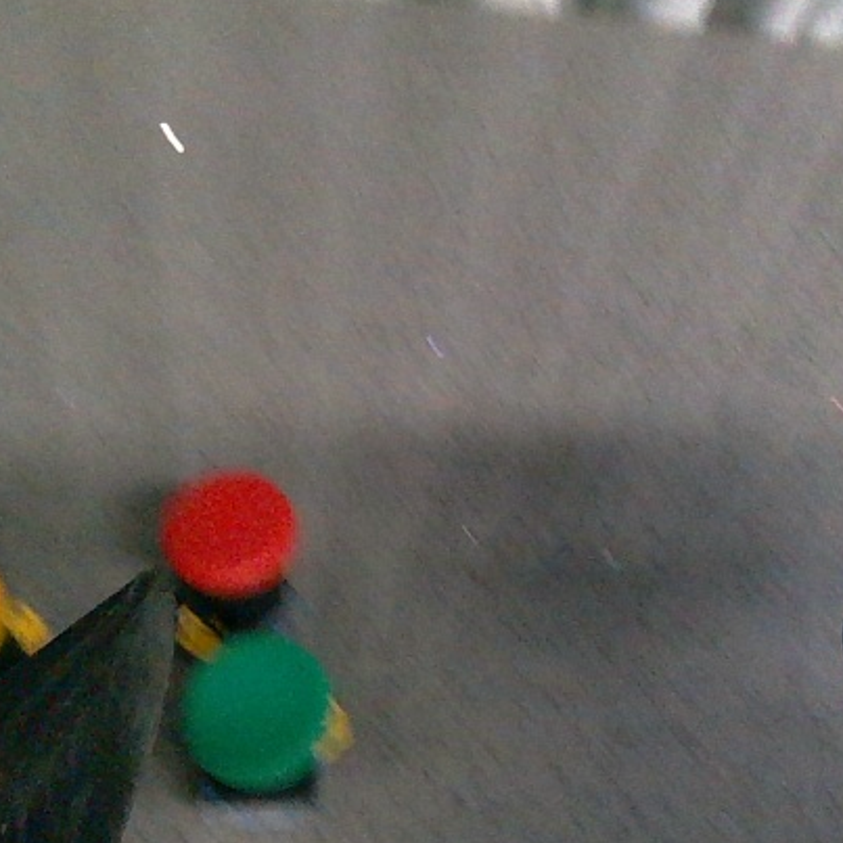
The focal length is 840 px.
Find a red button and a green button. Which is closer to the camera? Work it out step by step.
Red button: pixel (233, 532), depth ≈ 24.4 cm
Green button: pixel (258, 710), depth ≈ 21.9 cm
Depths: 21.9 < 24.4
Closer: green button
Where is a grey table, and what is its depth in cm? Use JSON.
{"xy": [599, 335], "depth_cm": 44.7}
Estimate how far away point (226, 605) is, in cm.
24.3
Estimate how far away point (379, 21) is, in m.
0.631
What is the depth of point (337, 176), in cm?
51.9
